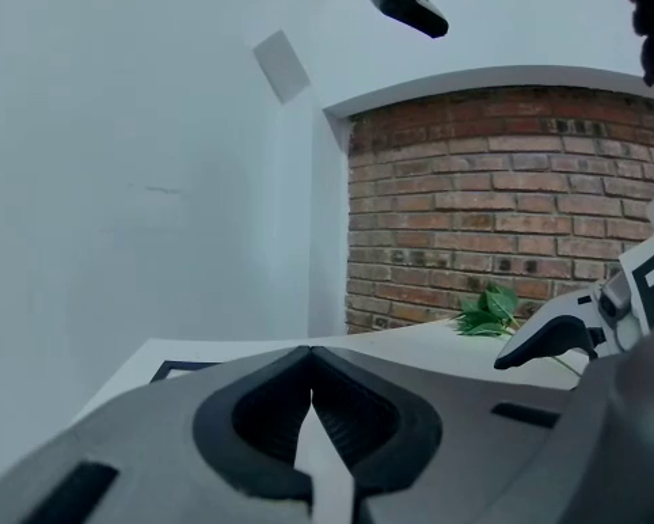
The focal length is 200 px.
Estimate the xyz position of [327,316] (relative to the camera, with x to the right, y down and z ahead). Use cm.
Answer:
(0.4, 19.4, 71.1)

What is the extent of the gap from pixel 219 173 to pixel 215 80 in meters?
0.290

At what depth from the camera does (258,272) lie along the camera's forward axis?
2.023 ft

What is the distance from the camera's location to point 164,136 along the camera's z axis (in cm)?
34.2

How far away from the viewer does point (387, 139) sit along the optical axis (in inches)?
25.10

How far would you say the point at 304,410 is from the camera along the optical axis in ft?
0.325

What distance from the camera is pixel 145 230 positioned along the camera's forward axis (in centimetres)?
34.2

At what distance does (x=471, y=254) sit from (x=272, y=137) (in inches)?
28.78

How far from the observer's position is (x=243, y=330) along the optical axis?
22.83 inches

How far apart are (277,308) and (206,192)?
0.432 m

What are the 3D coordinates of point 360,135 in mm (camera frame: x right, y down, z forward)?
(133, -477, 690)

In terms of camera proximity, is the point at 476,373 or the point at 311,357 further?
the point at 476,373

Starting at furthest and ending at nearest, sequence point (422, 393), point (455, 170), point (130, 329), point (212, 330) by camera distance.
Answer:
point (455, 170) → point (212, 330) → point (130, 329) → point (422, 393)

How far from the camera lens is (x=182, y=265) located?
42.1cm

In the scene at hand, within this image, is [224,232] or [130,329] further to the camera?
[224,232]

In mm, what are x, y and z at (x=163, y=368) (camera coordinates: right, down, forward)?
(-233, 161, 228)

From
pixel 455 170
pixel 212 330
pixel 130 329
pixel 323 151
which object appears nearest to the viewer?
pixel 130 329

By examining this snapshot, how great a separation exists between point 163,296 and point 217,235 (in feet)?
0.674

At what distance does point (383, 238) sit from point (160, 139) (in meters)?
0.697

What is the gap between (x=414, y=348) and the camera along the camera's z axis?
369 millimetres

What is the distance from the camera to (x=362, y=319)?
0.740m

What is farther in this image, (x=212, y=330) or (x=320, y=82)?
(x=320, y=82)

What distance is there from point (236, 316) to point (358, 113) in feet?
2.779
